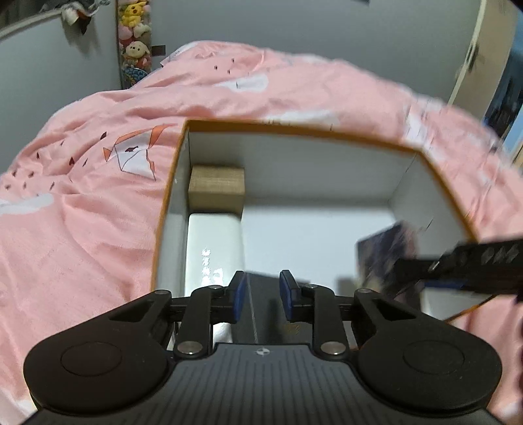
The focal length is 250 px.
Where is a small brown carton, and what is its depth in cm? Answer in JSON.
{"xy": [216, 185], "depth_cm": 24.5}
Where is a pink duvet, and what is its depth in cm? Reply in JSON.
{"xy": [81, 212], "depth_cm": 20.3}
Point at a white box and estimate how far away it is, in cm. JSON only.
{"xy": [214, 242], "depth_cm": 23.8}
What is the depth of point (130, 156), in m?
0.27
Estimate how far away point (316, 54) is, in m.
1.47
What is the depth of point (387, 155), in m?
0.28
